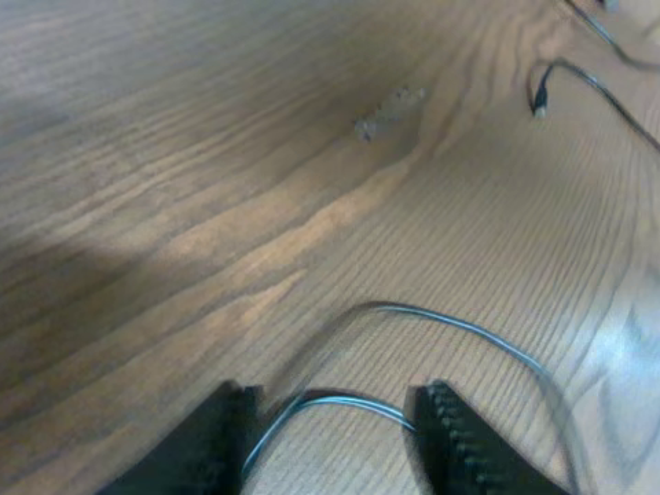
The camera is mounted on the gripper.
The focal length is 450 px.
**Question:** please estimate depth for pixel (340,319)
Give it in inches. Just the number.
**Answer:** 8.9

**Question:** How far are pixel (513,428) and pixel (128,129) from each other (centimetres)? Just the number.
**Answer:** 25.6

